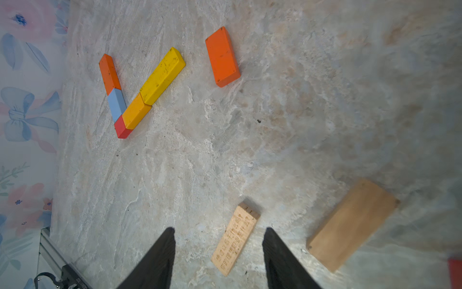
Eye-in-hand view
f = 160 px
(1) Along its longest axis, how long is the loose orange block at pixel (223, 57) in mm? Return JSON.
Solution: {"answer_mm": 64}
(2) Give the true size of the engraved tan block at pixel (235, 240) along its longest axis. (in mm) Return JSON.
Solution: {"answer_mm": 79}
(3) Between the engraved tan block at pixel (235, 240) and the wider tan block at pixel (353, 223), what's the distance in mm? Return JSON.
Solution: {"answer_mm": 111}
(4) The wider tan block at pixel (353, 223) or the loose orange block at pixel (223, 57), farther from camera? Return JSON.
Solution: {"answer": "loose orange block"}
